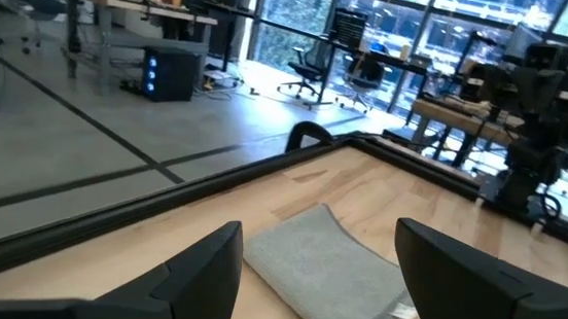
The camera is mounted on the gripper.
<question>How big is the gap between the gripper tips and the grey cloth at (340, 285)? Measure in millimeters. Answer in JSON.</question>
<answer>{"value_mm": 251}</answer>
